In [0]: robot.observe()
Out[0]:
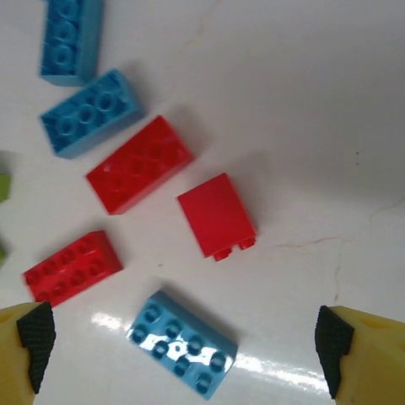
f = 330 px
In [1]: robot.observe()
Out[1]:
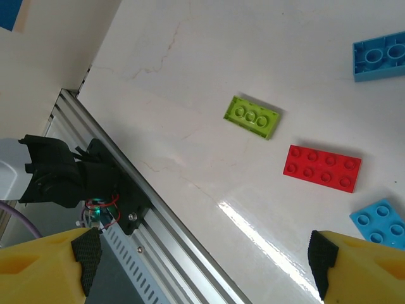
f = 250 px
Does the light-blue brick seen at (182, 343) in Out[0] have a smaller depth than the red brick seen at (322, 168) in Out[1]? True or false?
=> true
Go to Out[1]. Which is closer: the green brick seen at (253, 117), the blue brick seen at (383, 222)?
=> blue brick
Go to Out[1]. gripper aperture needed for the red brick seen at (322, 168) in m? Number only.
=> 0.031
